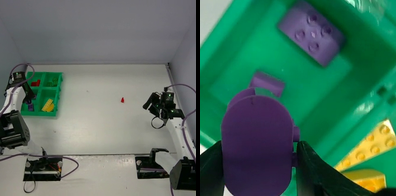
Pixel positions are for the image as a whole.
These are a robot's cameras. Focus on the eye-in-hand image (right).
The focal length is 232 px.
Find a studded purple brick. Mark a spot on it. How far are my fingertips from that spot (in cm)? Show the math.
Where the fingertips would meet: pixel (259, 147), depth ≈ 14.9 cm
Studded purple brick: pixel (312, 31), depth ≈ 19.9 cm
Forward = object depth - fingertip depth = 19.9 - 14.9 = 5.0 cm
Right of the fingertips ≈ 4.5 cm
Down from the fingertips ≈ -9.4 cm
Distance = √(forward² + right² + down²) = √(5.0² + 4.5² + (-9.4)²) = 11.6 cm
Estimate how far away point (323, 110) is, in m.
0.219
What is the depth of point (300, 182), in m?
0.105
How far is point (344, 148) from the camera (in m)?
0.171
